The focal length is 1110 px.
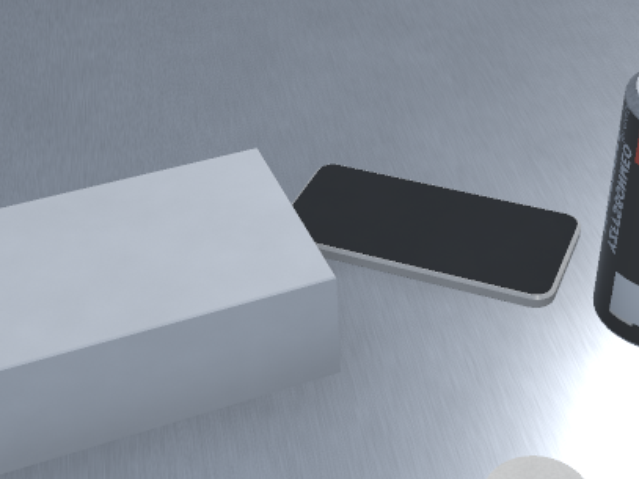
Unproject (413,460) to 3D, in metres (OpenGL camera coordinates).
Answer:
(0.040, -0.093, -0.463)

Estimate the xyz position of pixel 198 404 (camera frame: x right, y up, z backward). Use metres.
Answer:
(-0.053, -0.072, -0.485)

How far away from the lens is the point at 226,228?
500 millimetres

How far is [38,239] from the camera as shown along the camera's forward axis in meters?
0.50

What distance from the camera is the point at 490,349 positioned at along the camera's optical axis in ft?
1.69

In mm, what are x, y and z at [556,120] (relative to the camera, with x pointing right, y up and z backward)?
(142, 72, -666)

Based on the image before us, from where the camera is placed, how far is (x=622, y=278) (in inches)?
19.39

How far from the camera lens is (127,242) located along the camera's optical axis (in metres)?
0.49

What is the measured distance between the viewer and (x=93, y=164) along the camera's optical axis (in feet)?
2.13

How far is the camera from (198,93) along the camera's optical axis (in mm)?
706

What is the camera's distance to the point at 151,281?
0.47 metres

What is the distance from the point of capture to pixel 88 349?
1.460 feet
